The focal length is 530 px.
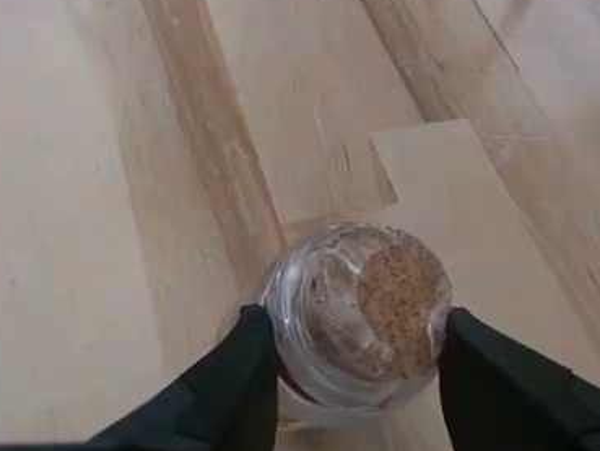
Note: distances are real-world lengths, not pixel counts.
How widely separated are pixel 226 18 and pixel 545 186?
0.472 feet

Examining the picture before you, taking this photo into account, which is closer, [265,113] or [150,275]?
[150,275]

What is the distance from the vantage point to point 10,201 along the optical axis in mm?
165

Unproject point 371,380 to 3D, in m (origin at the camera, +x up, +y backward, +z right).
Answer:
(-0.028, -0.094, 0.013)

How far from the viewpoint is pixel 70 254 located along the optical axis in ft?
0.52

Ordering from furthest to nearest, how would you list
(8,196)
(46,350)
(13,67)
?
1. (13,67)
2. (8,196)
3. (46,350)

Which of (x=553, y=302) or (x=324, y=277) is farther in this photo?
(x=553, y=302)

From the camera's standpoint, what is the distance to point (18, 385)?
0.14 m

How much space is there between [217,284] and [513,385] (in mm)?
106

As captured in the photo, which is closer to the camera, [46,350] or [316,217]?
[46,350]

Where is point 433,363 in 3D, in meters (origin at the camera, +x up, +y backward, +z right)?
(-0.026, -0.098, 0.025)

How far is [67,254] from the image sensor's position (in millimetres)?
159

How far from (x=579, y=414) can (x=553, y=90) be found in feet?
0.66

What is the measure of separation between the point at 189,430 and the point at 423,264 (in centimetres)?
6.3

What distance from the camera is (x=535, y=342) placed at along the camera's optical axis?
0.17 metres

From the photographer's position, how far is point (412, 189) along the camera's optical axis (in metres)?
0.19

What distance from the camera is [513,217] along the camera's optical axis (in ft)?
0.63

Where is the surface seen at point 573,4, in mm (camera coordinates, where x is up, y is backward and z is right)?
(110, -263, 137)

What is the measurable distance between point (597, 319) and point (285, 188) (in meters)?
0.12

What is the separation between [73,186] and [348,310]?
112 millimetres

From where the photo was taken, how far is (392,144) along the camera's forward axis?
7.88 inches

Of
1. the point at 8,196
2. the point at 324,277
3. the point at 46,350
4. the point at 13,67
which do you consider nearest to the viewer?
the point at 324,277

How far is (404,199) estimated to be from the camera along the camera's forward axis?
18.8 centimetres
